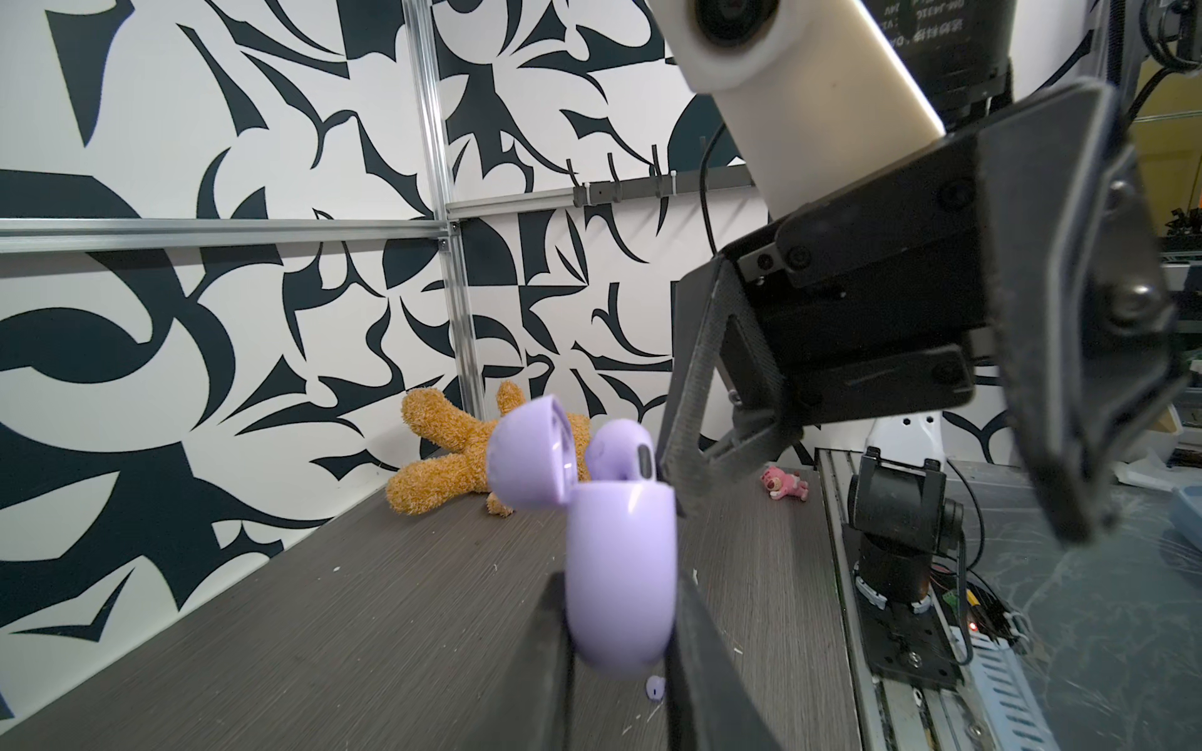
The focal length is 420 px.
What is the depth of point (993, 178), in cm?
8.4
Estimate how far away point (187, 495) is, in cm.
52.2
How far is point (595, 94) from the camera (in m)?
0.731
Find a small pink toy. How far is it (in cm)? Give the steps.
Location: (782, 483)
Edge pixels: (762, 482), (807, 483)
Size in pixels = sqrt((807 - 762)^2 + (483 - 482)^2) = 45 px
Physical size ≈ 6.5 cm
Depth = focal length * physical size / size in pixels = 420 * 6.5 / 45 = 60.7 cm
